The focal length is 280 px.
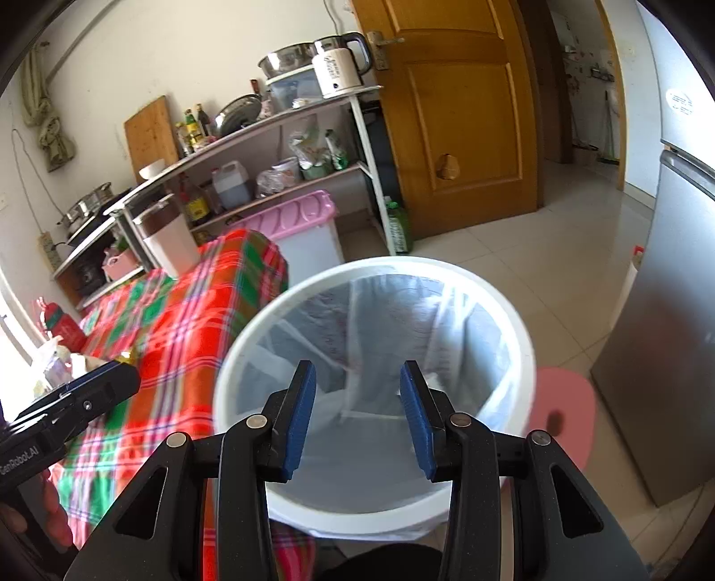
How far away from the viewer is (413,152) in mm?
1009

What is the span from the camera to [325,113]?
1.084m

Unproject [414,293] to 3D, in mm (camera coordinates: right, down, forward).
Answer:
(60, -7, 273)

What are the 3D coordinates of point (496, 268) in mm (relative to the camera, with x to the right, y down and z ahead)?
(562, -129, 990)

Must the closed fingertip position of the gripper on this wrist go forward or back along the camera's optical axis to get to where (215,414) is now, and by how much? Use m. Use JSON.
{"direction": "forward", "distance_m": 0.050}

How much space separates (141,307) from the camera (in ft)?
1.247

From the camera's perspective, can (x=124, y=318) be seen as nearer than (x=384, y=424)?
No

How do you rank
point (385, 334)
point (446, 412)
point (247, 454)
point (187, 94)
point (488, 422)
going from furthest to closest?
point (187, 94), point (385, 334), point (488, 422), point (446, 412), point (247, 454)

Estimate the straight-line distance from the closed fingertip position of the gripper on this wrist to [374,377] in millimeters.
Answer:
210

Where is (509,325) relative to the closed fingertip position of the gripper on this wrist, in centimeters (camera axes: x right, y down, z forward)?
(10.9, -1.9, 4.5)

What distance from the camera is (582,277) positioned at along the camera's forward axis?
82.0cm

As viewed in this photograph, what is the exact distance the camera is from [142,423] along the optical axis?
0.188 meters

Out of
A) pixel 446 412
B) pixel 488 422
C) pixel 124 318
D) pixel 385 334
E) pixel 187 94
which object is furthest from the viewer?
pixel 187 94

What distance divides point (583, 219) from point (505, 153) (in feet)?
2.055

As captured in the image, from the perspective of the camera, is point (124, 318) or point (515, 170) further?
point (515, 170)

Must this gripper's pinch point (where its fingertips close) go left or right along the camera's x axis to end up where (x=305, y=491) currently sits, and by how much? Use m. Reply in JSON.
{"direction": "left", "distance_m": 0.034}

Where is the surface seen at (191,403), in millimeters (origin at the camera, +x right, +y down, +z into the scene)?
(-141, 89, 196)

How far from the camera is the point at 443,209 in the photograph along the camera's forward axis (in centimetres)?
117.5

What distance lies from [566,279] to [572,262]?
0.457 ft

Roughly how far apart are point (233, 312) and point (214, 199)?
3.661 ft

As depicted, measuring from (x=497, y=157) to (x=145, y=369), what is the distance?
1.419m

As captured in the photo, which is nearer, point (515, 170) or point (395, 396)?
point (395, 396)

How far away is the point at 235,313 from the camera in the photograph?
0.310 m

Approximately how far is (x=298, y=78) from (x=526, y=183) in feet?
3.873

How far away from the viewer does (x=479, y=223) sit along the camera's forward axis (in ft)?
4.069

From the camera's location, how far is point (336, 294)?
29.1cm

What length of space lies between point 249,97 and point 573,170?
247.8cm
